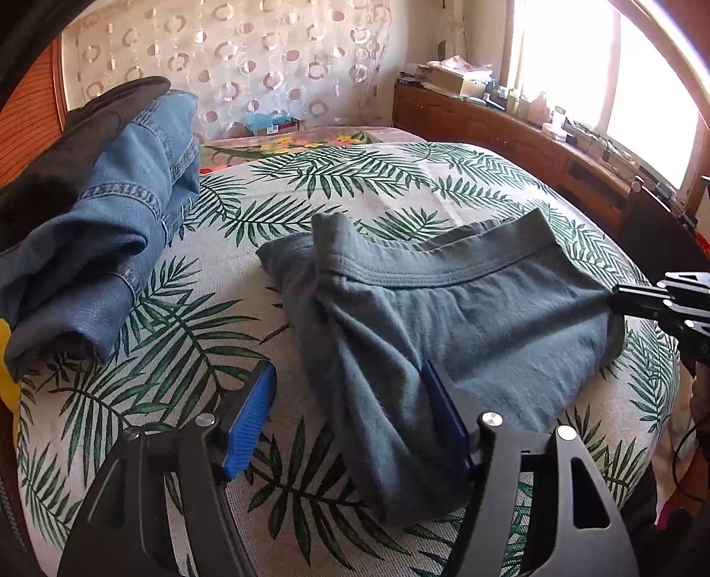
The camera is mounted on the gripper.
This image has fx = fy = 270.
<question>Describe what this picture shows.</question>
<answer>A gripper with blue pads is next to a crumpled grey-blue garment on a leaf-patterned cloth, with folded denim to the left and a long wooden cabinet by a bright window behind.</answer>
<question>Now find how far the point at <279, 434> is from the cluttered wooden sideboard at <533, 129>. Don't use digits.</question>
<answer>one hundred fifty-six centimetres</answer>
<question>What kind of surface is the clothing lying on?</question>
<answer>It is lying on a surface covered with pale cloth that has a green leaf print.</answer>
<question>distance from camera to the point at <426, 348>? Don't use digits.</question>
<answer>eleven centimetres</answer>
<question>Is the palm-leaf bedspread at <337, 195> out past 10 centimetres from the camera? True or false?</question>
<answer>true</answer>
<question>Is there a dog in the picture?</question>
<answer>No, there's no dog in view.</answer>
<question>camera to the cluttered wooden sideboard at <533, 129> distance pls
Don't use digits.</question>
<answer>ninety-four centimetres</answer>
